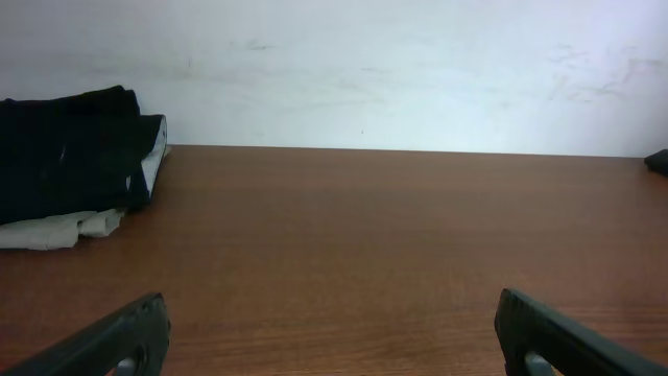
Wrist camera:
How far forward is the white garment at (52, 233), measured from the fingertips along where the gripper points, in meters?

0.215

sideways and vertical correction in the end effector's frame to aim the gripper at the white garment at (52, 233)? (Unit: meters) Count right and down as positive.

(-0.289, 0.119)

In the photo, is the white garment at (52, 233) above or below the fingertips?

above

